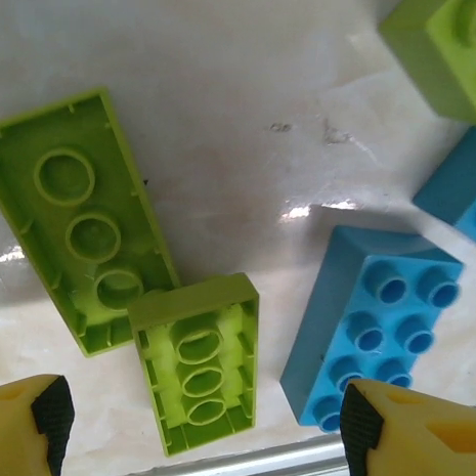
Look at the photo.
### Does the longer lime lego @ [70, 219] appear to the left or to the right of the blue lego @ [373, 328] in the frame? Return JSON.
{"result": "left"}

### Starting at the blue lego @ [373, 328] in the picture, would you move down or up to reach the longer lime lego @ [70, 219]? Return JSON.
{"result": "up"}

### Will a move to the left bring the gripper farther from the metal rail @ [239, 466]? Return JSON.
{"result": true}

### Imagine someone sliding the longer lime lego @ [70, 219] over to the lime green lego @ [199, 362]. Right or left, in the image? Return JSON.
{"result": "right"}

